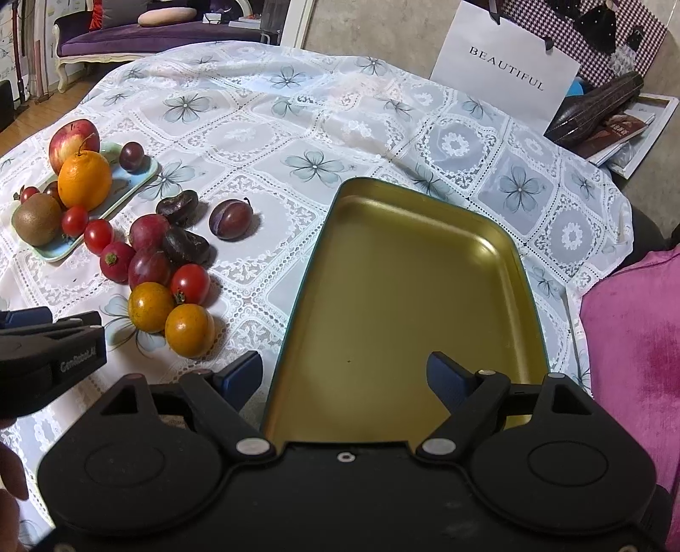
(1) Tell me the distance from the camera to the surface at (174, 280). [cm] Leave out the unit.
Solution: 21.8
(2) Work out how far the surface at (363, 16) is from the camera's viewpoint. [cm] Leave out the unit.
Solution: 57.6
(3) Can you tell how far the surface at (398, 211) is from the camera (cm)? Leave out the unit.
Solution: 35.7
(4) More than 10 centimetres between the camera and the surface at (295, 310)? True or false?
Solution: true
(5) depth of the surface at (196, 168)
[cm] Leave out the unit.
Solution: 33.5
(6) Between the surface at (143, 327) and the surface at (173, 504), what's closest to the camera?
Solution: surface at (173, 504)
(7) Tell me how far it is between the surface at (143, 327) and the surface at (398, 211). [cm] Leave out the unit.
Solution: 28.7
